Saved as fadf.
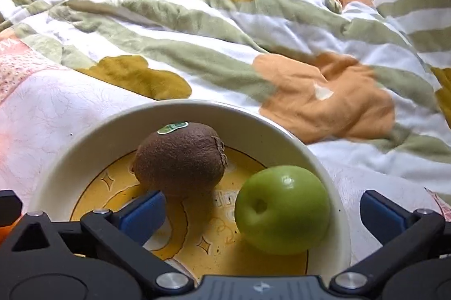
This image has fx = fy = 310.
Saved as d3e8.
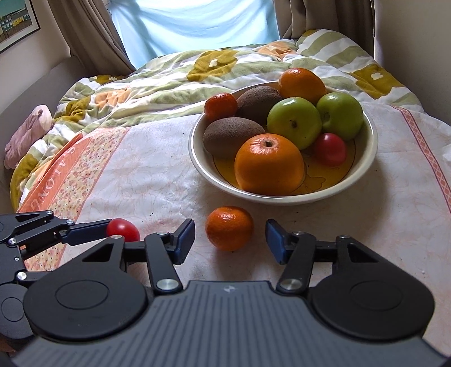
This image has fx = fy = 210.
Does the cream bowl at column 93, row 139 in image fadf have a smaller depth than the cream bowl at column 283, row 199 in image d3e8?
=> No.
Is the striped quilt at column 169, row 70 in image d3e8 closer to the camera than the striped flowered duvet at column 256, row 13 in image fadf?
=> No.
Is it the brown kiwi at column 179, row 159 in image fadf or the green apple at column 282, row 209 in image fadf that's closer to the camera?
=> green apple
